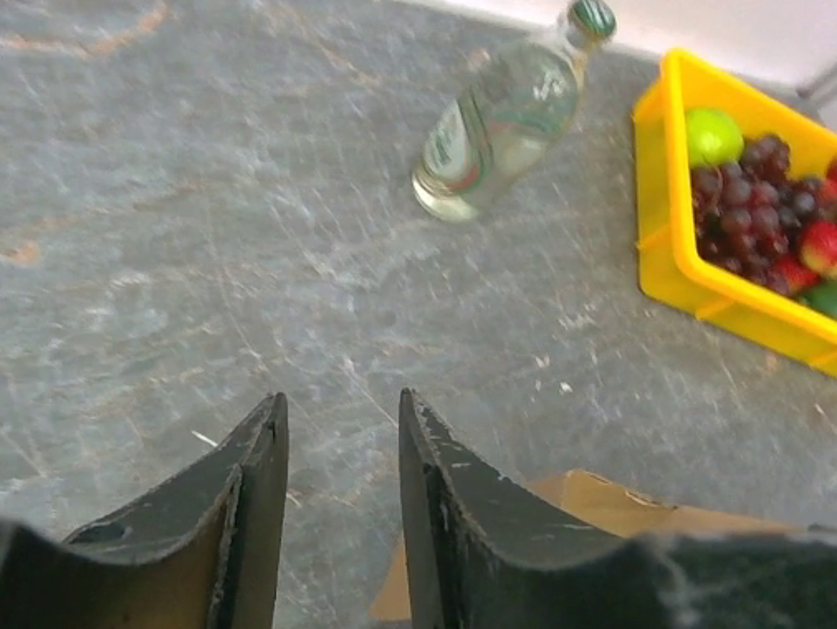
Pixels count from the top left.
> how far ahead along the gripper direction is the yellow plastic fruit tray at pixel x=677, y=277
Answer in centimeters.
roughly 25.9 cm
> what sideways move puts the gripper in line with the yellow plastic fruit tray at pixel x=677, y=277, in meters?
right 0.249 m
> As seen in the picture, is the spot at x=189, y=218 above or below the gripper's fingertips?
above
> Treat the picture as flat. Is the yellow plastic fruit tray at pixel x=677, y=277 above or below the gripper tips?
above
